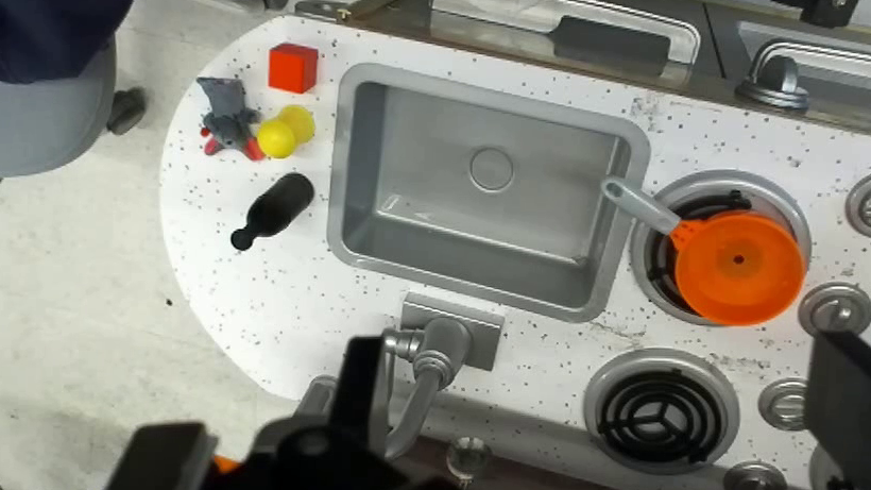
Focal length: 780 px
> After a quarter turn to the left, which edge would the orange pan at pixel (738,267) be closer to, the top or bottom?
top
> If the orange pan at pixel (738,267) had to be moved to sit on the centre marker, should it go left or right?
left
